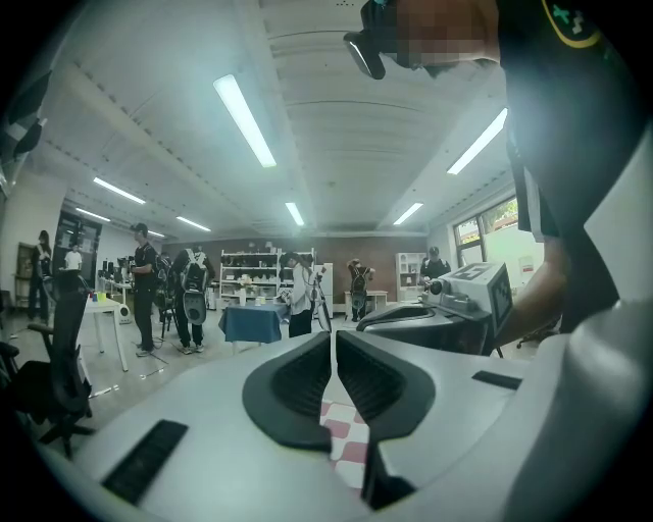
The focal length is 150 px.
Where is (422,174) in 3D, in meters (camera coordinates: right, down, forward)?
(1.541, -1.377, 2.099)

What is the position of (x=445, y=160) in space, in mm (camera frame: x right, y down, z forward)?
(1838, -1552, 1829)

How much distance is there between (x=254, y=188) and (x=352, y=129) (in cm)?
210.4

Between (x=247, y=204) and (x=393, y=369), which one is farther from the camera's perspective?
(x=247, y=204)

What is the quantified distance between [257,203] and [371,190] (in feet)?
8.433

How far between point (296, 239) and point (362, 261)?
2.083m

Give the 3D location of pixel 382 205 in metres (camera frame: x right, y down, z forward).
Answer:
(1.282, -1.282, 3.452)

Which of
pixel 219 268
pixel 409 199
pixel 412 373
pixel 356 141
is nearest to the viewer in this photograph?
pixel 412 373

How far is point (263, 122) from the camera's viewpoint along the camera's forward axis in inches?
53.63

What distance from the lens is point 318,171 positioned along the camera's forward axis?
7.773 ft

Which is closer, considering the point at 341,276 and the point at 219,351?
the point at 219,351

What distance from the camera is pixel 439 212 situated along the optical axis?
3.693 meters

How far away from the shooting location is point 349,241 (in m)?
4.568

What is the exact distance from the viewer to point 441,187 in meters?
2.552

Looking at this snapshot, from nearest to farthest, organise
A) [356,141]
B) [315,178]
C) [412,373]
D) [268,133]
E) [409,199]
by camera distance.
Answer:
1. [412,373]
2. [268,133]
3. [356,141]
4. [315,178]
5. [409,199]

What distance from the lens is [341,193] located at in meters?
3.020

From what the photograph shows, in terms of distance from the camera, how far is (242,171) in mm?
2203

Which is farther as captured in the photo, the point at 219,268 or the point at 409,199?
the point at 219,268

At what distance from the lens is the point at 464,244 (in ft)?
11.710

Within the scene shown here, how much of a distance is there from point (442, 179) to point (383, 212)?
1.673m

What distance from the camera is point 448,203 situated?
10.369ft

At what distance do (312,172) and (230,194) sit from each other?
1.886 m

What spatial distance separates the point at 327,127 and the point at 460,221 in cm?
426.2
